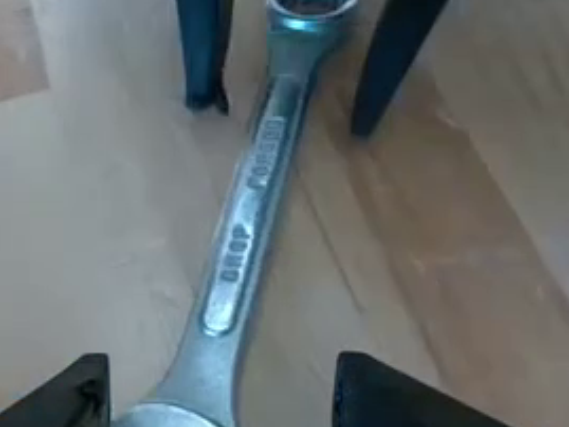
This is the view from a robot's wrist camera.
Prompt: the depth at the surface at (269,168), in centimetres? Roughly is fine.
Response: 15 centimetres

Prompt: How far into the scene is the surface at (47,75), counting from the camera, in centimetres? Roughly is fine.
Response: 17 centimetres

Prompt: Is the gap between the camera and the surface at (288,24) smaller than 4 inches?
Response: nope

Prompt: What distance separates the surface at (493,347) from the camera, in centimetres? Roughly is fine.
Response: 13 centimetres

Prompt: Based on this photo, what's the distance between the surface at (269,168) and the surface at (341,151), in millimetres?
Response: 18 millimetres

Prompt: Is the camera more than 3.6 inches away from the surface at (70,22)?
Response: yep

